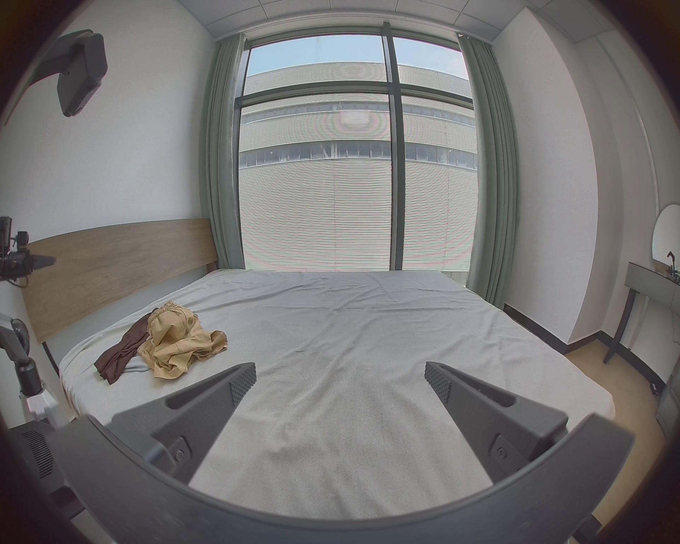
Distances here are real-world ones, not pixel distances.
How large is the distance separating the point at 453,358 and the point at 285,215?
1531 mm

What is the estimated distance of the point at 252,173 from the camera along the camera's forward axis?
4.727 ft

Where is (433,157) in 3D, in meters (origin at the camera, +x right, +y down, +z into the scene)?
(0.784, -0.953, 1.275)

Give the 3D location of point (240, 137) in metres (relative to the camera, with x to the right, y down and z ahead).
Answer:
(-0.936, -1.273, 1.358)

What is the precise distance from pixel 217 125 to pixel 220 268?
128.7 centimetres

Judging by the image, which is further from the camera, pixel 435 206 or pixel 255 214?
pixel 255 214

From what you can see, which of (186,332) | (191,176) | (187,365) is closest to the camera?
(187,365)

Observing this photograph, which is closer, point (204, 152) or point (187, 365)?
point (187, 365)

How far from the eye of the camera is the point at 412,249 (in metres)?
1.468

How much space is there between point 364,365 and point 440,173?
1.565 m

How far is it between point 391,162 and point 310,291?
1.262 meters

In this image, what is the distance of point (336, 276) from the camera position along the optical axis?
1.335 metres

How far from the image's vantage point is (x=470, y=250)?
1.433 meters

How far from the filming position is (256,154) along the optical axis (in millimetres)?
1401

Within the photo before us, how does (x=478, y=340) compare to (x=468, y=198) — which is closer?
(x=478, y=340)

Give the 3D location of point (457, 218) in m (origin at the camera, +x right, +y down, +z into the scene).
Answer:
(1.017, -0.463, 1.380)

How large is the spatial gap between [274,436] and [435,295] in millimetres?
953

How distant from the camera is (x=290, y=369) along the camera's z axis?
1.524 ft

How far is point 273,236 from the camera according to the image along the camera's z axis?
1562 mm

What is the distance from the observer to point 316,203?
1.498 metres

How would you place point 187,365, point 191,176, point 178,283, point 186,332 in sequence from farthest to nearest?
point 191,176
point 178,283
point 186,332
point 187,365

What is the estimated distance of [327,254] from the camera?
62.80 inches

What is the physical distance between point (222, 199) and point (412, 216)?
5.186 feet
